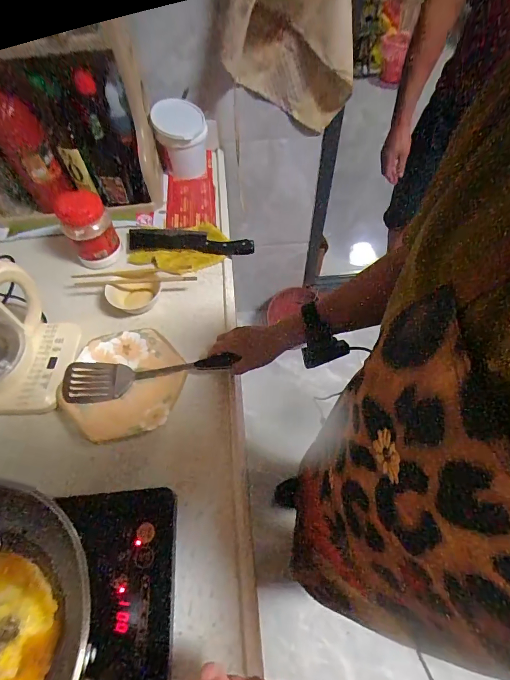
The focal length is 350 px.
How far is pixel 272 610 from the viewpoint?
108.0 cm

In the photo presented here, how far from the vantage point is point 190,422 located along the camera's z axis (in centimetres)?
55.9

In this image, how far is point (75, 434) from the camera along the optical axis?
1.872ft

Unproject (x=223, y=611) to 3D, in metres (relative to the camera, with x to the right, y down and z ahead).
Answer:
(-0.040, 0.342, 0.441)

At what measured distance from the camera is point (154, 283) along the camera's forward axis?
2.373 feet

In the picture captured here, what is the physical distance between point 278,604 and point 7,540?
958mm

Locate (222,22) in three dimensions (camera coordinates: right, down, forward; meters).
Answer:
(-0.066, -0.639, 0.704)

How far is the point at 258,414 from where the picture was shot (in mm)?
1396

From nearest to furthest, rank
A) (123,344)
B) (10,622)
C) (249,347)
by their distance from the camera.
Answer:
(10,622) < (249,347) < (123,344)

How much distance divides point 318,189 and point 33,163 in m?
1.002

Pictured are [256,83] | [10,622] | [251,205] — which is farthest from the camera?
[251,205]

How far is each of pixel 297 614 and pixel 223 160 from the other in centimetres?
139.9

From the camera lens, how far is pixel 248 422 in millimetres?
1401

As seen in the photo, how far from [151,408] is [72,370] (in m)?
0.157

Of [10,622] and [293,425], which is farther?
[293,425]

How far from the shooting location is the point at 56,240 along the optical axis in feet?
2.699

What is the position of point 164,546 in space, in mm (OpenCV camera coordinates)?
(-116, 263, 445)

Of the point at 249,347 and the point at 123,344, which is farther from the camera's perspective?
the point at 123,344

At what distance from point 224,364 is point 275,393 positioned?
833 millimetres

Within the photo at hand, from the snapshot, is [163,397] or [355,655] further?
[355,655]

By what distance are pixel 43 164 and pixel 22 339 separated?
447 millimetres

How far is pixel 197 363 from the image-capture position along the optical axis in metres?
0.593

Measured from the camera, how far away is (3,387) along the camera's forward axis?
594mm
